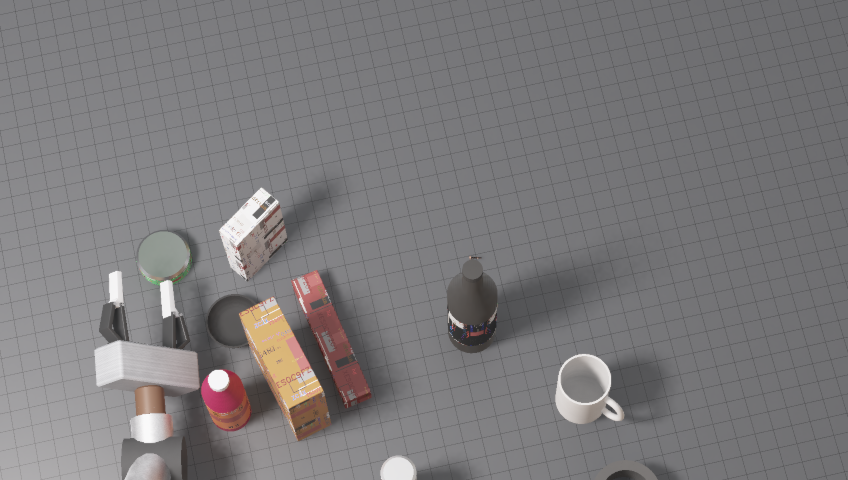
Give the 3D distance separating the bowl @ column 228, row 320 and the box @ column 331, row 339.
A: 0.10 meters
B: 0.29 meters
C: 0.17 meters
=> C
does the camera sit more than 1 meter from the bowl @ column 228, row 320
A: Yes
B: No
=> A
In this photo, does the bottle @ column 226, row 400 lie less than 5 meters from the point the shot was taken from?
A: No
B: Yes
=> B
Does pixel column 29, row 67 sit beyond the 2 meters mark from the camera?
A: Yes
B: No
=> A
